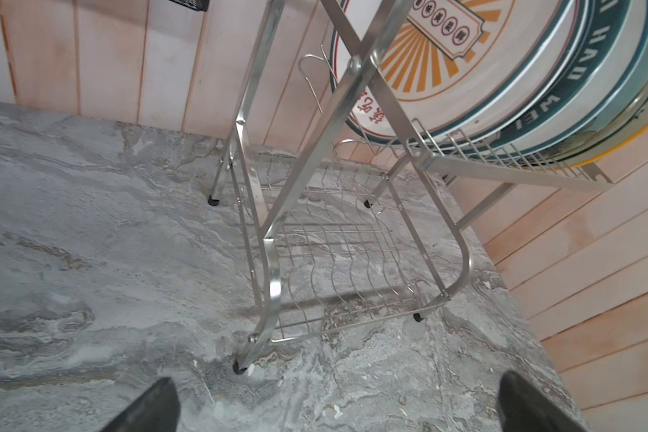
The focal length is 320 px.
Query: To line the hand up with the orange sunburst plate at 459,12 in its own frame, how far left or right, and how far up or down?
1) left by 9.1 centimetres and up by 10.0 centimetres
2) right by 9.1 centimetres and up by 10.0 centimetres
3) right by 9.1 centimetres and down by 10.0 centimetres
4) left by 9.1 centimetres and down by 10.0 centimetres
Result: 2
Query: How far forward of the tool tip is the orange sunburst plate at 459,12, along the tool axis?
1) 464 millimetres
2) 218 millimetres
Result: 2
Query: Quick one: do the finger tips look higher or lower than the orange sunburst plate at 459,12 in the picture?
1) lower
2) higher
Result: 1
